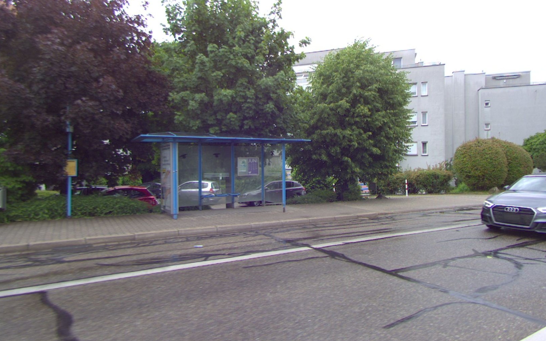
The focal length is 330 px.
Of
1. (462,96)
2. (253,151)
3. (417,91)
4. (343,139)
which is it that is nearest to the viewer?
(253,151)

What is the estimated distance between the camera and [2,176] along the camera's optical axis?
8.38 m

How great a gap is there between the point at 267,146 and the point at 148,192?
18.6 ft

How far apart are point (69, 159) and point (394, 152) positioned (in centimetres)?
1285

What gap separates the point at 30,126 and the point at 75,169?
1643 millimetres

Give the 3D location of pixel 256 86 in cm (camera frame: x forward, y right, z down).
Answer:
(1071, -54, -261)

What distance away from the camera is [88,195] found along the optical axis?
10.0 metres

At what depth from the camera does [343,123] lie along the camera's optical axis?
50.2 ft

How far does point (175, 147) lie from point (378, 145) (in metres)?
9.51

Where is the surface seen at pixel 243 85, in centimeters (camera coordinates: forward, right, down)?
(1067, -96, -266)

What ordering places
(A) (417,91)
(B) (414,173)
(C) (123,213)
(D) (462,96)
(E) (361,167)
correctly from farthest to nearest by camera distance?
(D) (462,96)
(A) (417,91)
(B) (414,173)
(E) (361,167)
(C) (123,213)

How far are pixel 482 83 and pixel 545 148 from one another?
880 inches

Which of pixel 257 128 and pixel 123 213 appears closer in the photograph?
pixel 123 213

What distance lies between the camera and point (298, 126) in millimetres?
15003

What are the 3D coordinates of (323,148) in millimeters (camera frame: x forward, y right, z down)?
(15295, 2310, -957)

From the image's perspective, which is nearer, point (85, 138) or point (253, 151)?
point (85, 138)

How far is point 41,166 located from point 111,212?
7.68 ft

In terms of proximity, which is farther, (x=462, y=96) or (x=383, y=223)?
(x=462, y=96)

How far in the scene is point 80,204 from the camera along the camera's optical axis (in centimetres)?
960

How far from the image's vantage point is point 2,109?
873cm

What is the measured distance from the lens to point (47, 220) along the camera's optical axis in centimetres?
864

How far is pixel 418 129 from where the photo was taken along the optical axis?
32262 mm

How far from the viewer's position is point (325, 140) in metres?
15.1
